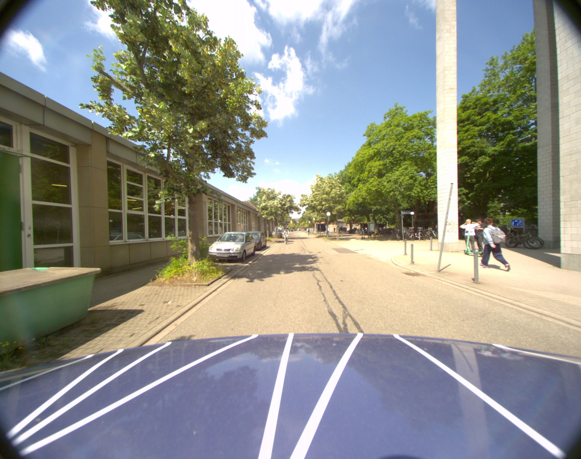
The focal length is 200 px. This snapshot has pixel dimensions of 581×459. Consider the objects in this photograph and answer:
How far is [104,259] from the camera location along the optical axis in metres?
6.66

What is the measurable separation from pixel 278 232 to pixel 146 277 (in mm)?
30982

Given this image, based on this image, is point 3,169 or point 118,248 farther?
point 118,248

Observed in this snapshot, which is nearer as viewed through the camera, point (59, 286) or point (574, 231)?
point (59, 286)

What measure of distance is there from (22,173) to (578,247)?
15.2 m

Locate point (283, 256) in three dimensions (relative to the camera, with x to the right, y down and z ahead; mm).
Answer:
(-518, 1558, 12803)

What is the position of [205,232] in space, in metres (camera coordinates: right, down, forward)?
(-5.97, 0.04, 14.12)

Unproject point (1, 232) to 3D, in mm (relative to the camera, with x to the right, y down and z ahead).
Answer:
(-6644, 12, 4679)

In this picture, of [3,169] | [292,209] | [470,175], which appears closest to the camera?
[3,169]

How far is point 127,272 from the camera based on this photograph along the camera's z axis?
8.02 meters

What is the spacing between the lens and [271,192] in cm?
3300

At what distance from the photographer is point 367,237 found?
87.2ft

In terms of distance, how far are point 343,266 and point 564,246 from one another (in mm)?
6763

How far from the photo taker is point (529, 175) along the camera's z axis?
1903 centimetres

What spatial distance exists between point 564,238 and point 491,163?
2036cm

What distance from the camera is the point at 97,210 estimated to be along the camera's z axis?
646cm

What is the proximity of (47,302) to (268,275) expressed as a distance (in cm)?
564

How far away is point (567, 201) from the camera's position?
6179 mm

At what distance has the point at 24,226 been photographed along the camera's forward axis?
5.06 metres

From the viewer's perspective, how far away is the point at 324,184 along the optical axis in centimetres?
2685

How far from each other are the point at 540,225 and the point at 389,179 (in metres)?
9.88

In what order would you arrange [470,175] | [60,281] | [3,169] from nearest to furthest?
[60,281], [3,169], [470,175]

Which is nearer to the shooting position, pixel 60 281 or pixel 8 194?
pixel 60 281
